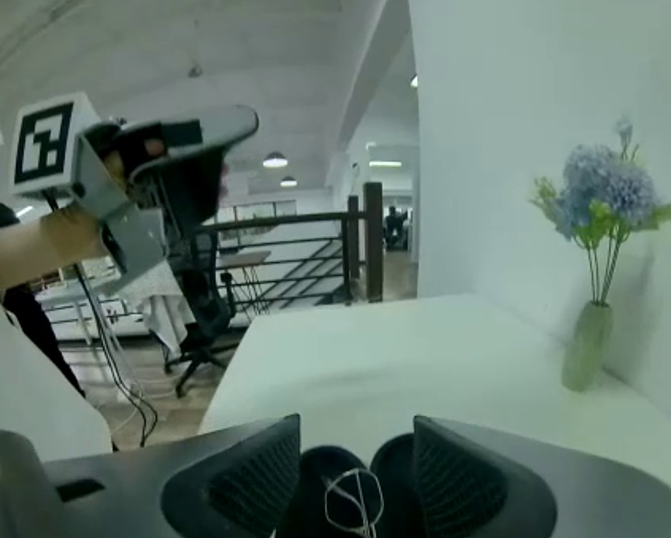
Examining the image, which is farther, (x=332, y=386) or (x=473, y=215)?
(x=473, y=215)

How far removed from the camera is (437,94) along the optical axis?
0.707 metres

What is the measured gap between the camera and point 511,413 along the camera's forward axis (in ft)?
0.674

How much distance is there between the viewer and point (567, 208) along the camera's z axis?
0.176m

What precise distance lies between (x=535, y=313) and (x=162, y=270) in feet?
4.702

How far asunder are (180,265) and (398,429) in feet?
4.298

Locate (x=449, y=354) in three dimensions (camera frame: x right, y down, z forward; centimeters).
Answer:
(18.3, 13.5, 34.3)

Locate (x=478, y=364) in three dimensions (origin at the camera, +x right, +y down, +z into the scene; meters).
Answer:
(0.216, 0.141, 0.308)

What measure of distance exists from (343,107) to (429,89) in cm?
198.1

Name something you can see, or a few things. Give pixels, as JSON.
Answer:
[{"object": "slim vase", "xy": [581, 348]}]

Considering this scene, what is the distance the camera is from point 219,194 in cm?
21.0

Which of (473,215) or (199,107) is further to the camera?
(199,107)

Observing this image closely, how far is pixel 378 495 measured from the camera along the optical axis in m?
0.137

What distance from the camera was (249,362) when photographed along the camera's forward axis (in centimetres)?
37.2

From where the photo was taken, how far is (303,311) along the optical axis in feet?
1.882

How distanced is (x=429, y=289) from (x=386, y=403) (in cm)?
74.9

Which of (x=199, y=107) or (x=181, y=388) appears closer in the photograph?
(x=181, y=388)

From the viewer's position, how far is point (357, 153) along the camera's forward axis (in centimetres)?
388.4
